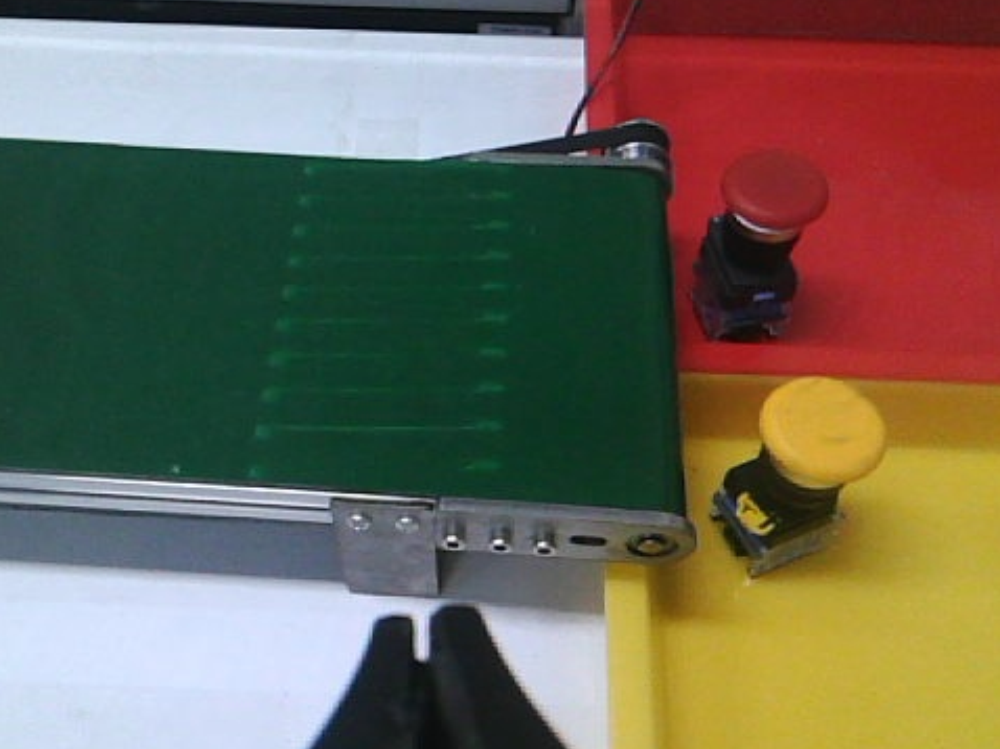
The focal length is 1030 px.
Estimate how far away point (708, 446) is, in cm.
41.1
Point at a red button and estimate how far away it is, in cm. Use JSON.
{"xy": [775, 189], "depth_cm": 37.9}
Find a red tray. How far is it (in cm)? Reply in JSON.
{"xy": [934, 84], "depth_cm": 52.2}
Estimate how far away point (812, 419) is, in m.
0.324
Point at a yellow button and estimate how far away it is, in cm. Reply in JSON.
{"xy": [823, 429], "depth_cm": 32.2}
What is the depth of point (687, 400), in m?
0.402
